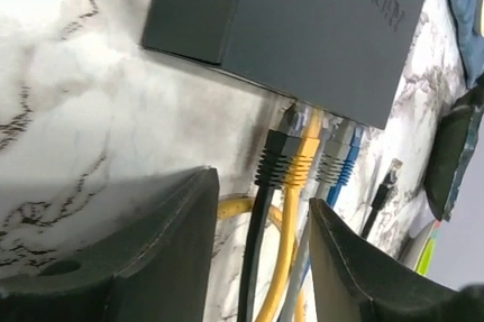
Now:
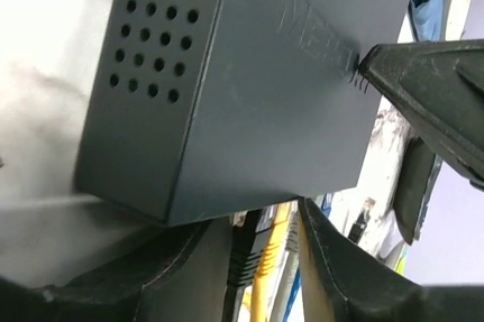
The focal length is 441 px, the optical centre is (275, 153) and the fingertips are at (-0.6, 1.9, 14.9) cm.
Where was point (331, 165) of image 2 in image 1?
[362, 97]
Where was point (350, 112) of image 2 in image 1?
[381, 47]
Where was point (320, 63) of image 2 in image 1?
out of view
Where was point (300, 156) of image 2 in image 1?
[331, 66]
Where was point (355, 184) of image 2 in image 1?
[383, 127]
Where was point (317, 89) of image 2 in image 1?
[348, 4]
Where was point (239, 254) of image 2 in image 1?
[270, 154]
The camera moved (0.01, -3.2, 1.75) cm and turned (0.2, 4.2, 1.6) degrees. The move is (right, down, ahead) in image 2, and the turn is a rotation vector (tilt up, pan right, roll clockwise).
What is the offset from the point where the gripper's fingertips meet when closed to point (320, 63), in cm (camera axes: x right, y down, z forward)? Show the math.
In image 1: out of view, so can't triangulate
Depth ≈ 13.2 cm
Right of the camera = (x - centre x) * depth / focal length = (320 - 275) * 13.2 / 441 = 1.3 cm
Down from the camera = (y - centre y) * depth / focal length = (63 - 153) * 13.2 / 441 = -2.7 cm
Offset = (right, down, depth) - fingertips = (1.3, -2.7, 13.2) - (-0.6, 1.9, 14.9) = (1.9, -4.6, -1.7) cm
Would the fingertips close on that exact spot? no
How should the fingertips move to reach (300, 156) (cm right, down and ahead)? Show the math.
In image 1: (331, 66)
Lens distortion: small
With the camera's turn undone = (331, 66) rotated by (-0.2, -4.2, -1.6) degrees = (296, 67)
Disparity in y = 67 - 156 = -89 px
Pixels from centre = 67 - 153 = -86 px
Depth = (focal length * move down - pixels from centre * move ahead) / disparity = (441 * (-3.2) - (-86) * 1.75) / (-89) = (-1411.2 - (-150.5)) / (-89) = -1260.7 / (-89) = 14.2 cm
Right of the camera = (x - centre x) * depth / focal length = (300 - 275) * 14.2 / 441 = 0.8 cm
Down from the camera = (y - centre y) * depth / focal length = (156 - 153) * 14.2 / 441 = 0.1 cm
Offset = (right, down, depth) - fingertips = (0.8, 0.1, 14.2) - (-0.6, 1.9, 14.9) = (1.4, -1.8, -0.7) cm
Would the fingertips close on that exact spot? maybe
